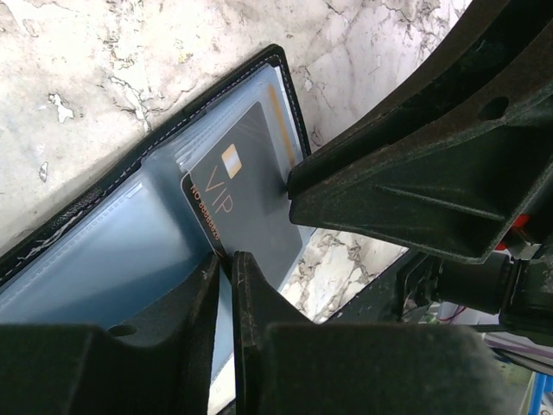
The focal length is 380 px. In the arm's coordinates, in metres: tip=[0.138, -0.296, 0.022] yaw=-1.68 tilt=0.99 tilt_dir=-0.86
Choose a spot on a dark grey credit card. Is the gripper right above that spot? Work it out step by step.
Dark grey credit card: at (234, 190)
Where the gripper would land: (201, 250)
Offset right in the picture ≈ 0.005 m
Offset up in the picture ≈ 0.027 m
Picture right, in the arm's axes = (cos(yaw), sin(yaw)) = (cos(-1.68), sin(-1.68)) = (-0.109, -0.994)
Picture up, in the arm's axes = (-sin(yaw), cos(yaw)) = (0.994, -0.109)
Move = offset right · picture right + offset up · picture up = 0.005 · (-0.109, -0.994) + 0.027 · (0.994, -0.109) = (0.026, -0.008) m
New position = tip + move = (0.138, -0.296) + (0.026, -0.008) = (0.164, -0.304) m
Distance to move = √(0.026² + (-0.008)²) = 0.027 m
Lined up (within 0.02 m)? 0.027 ≥ 0.02, so no
